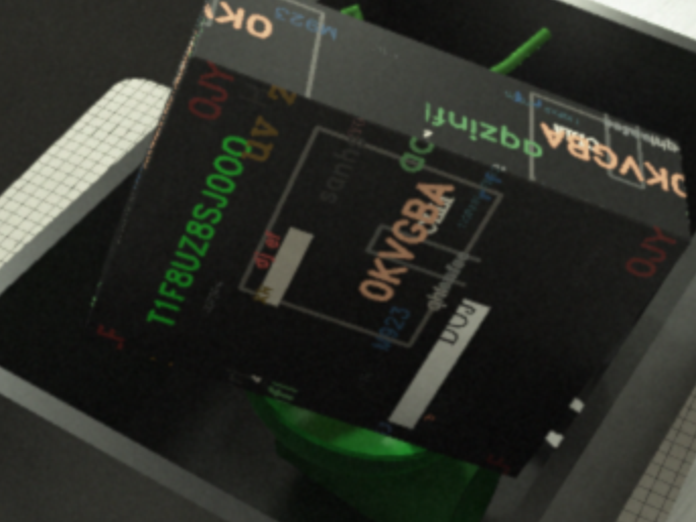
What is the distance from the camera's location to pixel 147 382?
820mm

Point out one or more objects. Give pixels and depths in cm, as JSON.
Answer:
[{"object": "box", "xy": [384, 230], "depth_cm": 58.1}]

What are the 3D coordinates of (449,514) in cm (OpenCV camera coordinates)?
(4.8, 12.0, 71.6)

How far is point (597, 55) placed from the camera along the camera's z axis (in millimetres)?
823

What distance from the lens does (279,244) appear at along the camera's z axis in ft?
1.94

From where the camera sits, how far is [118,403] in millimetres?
800

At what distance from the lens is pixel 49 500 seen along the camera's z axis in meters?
0.66

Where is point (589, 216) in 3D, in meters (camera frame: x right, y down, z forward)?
(0.091, -0.017, 0.567)

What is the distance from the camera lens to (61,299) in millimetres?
703

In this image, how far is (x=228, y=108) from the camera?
0.55 metres

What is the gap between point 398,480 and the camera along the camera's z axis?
2.392 ft
